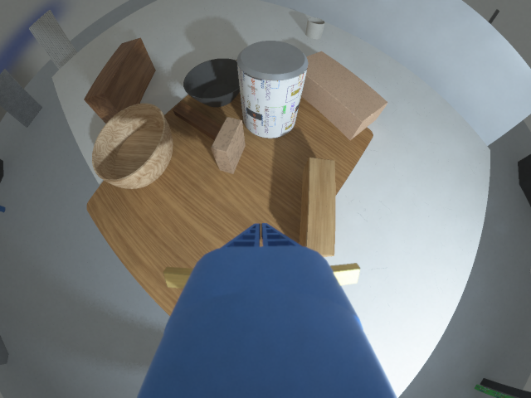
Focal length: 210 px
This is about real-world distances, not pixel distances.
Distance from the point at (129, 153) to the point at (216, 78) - 18.1 cm
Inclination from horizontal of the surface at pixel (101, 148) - 86°
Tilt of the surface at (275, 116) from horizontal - 90°
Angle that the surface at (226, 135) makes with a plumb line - 90°
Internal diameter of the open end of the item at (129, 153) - 11.4 cm
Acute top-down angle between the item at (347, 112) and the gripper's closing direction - 52°
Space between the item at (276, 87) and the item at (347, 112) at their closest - 3.3 cm
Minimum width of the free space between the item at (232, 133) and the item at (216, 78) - 4.9 cm
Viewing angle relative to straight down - 17°
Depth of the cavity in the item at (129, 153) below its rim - 4.6 cm
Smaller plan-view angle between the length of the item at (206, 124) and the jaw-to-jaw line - 38°
